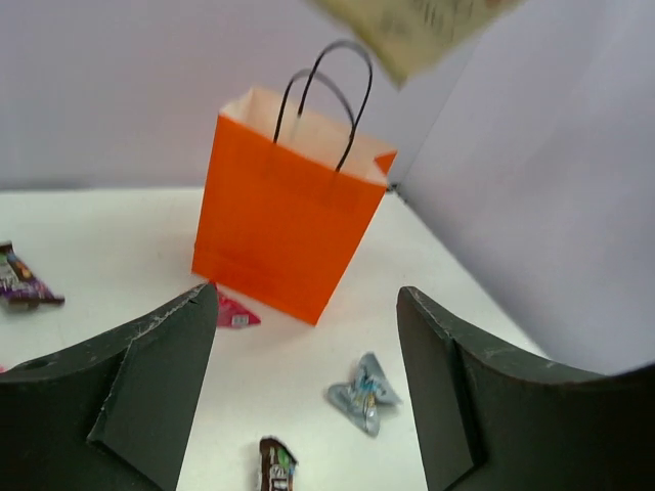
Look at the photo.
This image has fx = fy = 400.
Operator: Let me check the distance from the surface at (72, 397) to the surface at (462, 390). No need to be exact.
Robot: about 0.07 meters
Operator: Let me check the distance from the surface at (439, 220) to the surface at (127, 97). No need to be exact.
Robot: about 0.71 meters
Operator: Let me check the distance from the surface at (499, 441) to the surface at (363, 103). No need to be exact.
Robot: about 0.82 meters
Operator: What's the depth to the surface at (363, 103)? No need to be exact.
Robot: about 0.81 meters
